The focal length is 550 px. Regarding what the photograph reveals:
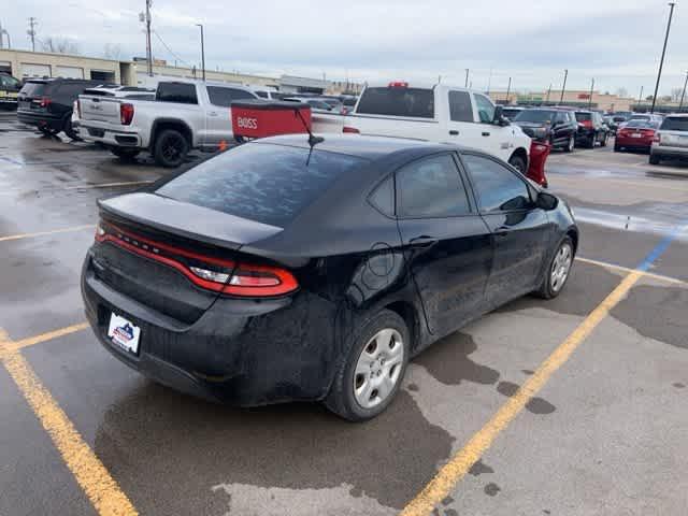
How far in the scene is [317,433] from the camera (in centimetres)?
302

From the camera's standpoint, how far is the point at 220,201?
10.1ft

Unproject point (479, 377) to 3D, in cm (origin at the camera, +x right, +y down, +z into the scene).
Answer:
(92, 81, 374)

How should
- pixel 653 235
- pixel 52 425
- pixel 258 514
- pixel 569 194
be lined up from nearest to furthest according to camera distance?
pixel 258 514 < pixel 52 425 < pixel 653 235 < pixel 569 194

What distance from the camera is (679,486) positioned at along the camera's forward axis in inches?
107

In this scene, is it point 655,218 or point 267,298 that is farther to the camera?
point 655,218

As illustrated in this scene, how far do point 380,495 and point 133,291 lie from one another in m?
1.59

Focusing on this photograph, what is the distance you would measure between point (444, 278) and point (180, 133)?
1009cm

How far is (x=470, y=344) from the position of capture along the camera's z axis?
4.23 meters

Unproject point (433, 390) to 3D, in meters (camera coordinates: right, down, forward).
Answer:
(0.58, 0.85, 3.54)

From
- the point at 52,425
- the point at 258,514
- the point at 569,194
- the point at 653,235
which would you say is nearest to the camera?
the point at 258,514

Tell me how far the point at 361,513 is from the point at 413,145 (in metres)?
2.26

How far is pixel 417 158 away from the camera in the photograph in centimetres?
348

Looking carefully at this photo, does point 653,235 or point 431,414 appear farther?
point 653,235

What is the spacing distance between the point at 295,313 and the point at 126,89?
1791cm

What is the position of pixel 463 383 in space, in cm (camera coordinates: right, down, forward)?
(79, 83, 365)

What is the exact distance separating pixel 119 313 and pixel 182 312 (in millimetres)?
480

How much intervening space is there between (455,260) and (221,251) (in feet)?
5.27

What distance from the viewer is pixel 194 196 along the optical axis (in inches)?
126

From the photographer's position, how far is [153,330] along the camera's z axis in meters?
2.70

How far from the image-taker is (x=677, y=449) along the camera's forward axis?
301 centimetres

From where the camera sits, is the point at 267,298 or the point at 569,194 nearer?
the point at 267,298

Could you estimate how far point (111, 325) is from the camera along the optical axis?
2990mm
